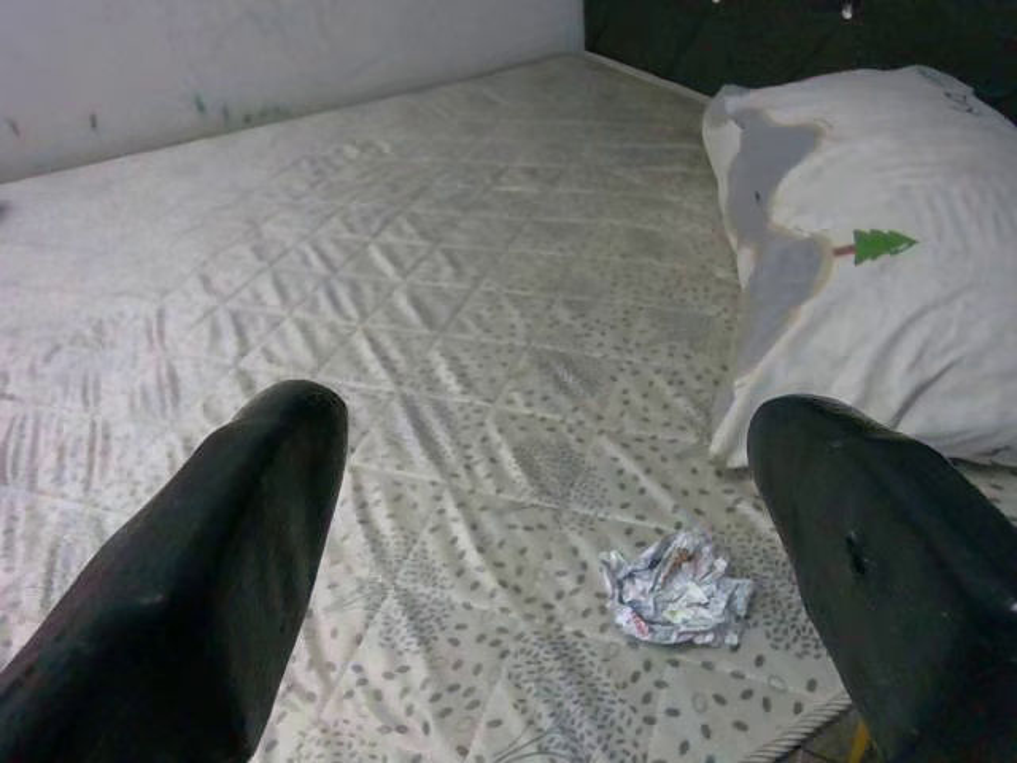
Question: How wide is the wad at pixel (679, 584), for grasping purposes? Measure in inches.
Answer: I'd say 3.7 in.

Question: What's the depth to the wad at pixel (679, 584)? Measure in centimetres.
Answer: Maybe 41.5 cm.

